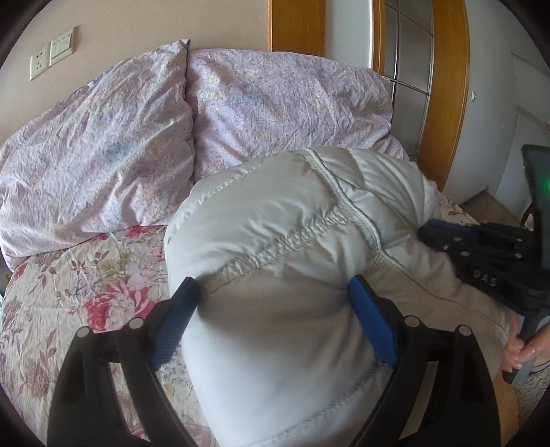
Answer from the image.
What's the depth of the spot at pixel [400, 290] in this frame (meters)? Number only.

0.113

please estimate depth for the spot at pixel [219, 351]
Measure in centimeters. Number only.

9.5

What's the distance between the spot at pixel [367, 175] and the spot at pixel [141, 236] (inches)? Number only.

13.9

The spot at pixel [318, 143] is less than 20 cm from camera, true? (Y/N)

N

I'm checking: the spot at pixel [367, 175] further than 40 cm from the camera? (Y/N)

N

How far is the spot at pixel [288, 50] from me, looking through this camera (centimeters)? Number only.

41.0

